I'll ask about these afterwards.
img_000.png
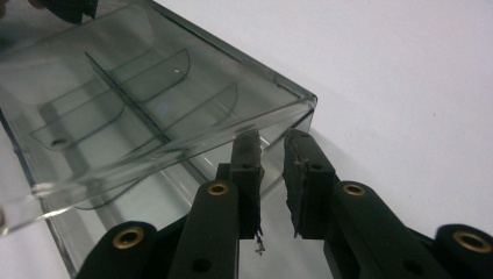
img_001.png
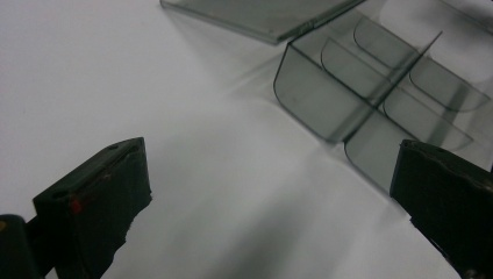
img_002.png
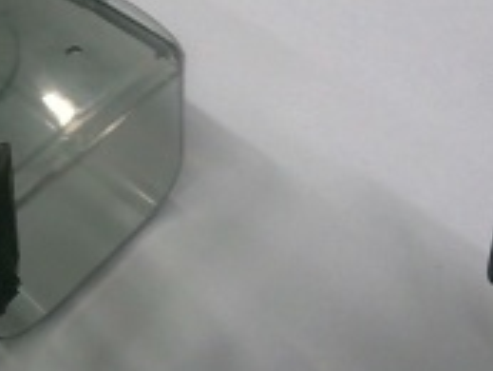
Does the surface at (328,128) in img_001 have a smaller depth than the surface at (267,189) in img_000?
no
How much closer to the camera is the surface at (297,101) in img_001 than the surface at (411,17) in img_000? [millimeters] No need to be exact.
78 mm
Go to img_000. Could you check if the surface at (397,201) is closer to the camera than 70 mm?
no
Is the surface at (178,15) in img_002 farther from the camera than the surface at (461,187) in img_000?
yes
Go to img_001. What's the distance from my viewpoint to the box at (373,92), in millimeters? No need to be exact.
around 201 mm
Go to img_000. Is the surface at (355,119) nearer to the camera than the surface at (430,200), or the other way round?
the surface at (430,200)
